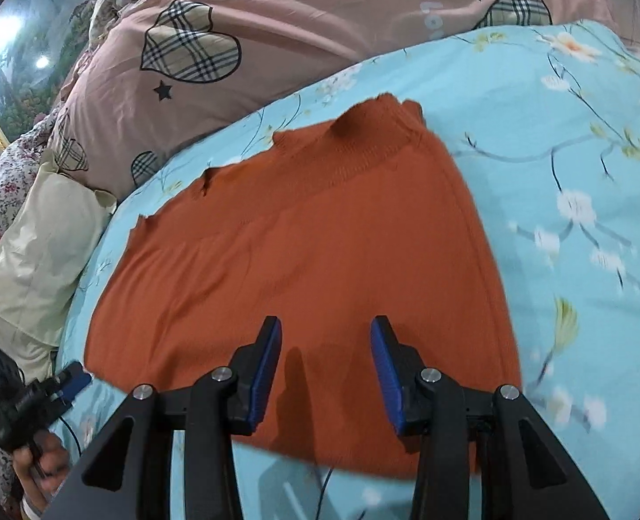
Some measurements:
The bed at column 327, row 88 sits 0.347 m from the camera.
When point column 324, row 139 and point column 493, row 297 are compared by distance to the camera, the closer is point column 493, row 297.
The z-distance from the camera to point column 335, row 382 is 0.124 m.
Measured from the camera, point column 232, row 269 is 0.228 m away.
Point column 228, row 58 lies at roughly 0.337 m from the camera.
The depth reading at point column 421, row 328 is 0.119 m.
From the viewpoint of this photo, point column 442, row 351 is 0.108 m away.
